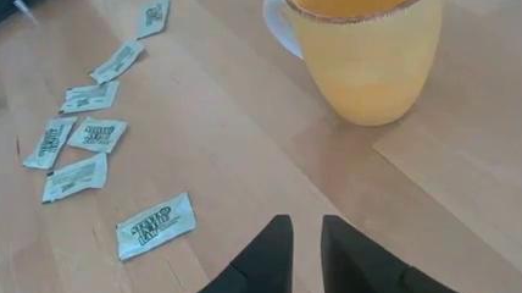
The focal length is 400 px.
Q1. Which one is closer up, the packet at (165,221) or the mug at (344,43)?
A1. The mug.

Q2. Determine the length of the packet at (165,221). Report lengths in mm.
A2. 60 millimeters.

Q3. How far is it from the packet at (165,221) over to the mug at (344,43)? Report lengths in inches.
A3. 6.8 inches.

